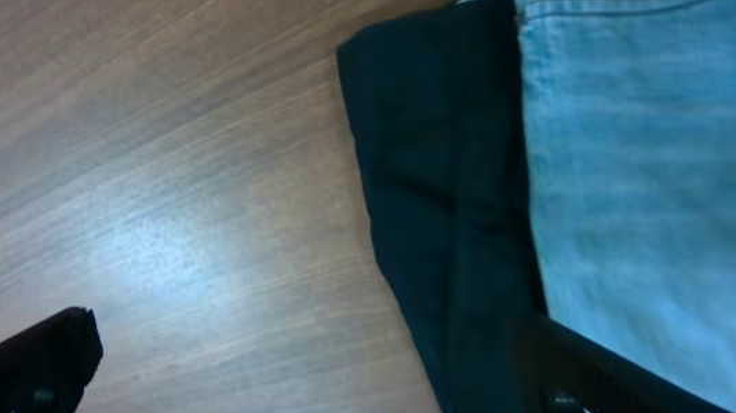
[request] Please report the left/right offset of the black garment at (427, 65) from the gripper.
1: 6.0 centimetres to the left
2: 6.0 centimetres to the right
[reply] 2
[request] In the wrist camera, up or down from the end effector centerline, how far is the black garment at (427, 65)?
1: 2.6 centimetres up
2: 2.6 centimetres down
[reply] 1
